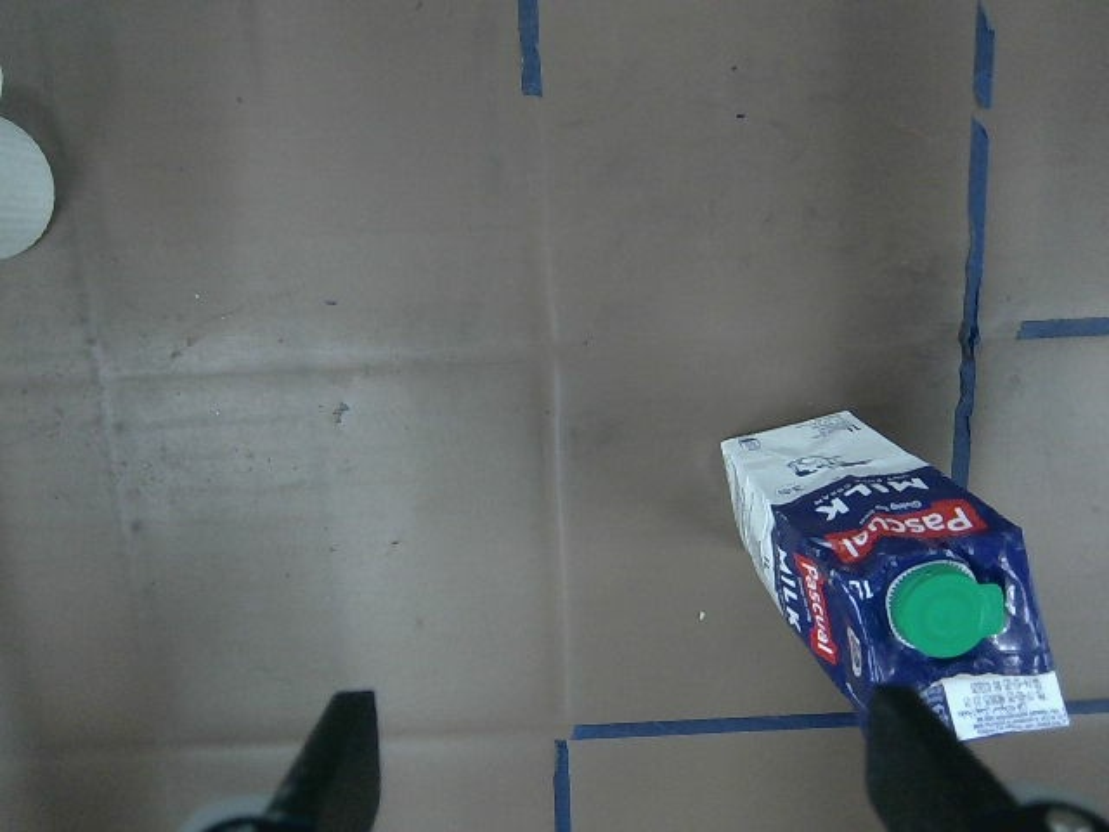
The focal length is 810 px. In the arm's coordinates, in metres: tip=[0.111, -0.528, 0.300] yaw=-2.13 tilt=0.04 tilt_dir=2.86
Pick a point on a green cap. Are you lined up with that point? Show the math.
Green cap: pixel (941, 611)
Where the gripper would land: (574, 439)
Gap right in the image ~ 0.120 m
Gap up in the image ~ -0.028 m
Image right, in the arm's axes = (cos(yaw), sin(yaw)) = (cos(-2.13), sin(-2.13)) = (-0.531, -0.848)
Image up, in the arm's axes = (-sin(yaw), cos(yaw)) = (0.848, -0.531)
Move = gap right * image right + gap up * image up = 0.120 * (-0.531, -0.848) + (-0.028) * (0.848, -0.531) = (-0.087, -0.087) m
Target = tip + move = (0.111, -0.528) + (-0.087, -0.087) = (0.024, -0.615) m
Distance to move = sqrt((-0.087)**2 + (-0.087)**2) = 0.123 m
Lined up (within 0.02 m)? 0.123 >= 0.02, so no
